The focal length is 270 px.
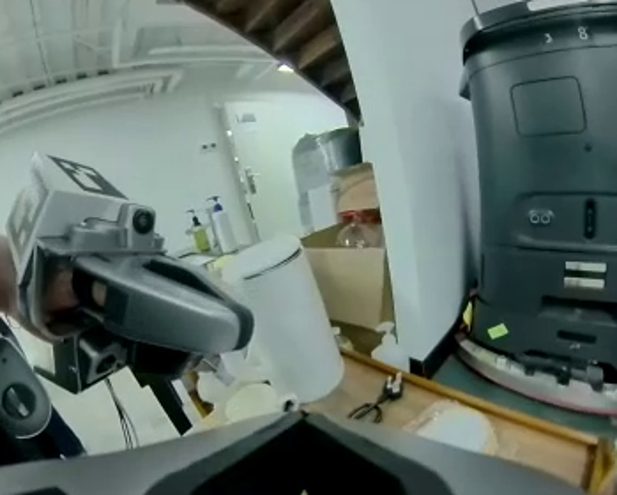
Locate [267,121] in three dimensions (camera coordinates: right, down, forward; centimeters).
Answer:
(-54.3, -171.5, 350.2)

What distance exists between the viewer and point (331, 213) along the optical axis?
148.4 cm

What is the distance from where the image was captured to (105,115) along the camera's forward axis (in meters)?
2.393

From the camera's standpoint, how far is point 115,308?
11.7 cm

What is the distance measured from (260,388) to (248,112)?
3654 mm

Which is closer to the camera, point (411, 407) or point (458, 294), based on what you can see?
point (411, 407)

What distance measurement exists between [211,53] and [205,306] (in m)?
3.182

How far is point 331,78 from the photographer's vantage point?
7.553 ft

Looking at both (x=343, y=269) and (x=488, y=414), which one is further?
(x=343, y=269)

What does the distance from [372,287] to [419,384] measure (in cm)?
46.2

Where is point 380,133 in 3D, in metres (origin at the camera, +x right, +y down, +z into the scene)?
(0.185, -0.299, 0.669)

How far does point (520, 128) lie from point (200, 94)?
345.1 cm

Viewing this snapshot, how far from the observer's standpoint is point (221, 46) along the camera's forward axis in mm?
2365

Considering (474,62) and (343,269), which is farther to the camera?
(343,269)

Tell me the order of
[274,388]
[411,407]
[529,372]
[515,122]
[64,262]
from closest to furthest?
[64,262]
[411,407]
[274,388]
[515,122]
[529,372]

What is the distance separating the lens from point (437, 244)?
0.791 meters

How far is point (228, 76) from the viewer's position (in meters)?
3.163

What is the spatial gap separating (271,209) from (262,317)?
10.688 ft

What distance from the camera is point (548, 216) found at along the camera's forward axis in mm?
503

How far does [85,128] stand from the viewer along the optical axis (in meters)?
2.282

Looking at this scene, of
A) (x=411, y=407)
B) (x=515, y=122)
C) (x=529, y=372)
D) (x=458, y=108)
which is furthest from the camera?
(x=458, y=108)

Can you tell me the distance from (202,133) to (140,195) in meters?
1.034

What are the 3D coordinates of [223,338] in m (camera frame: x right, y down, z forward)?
(-0.042, 0.044, 0.124)
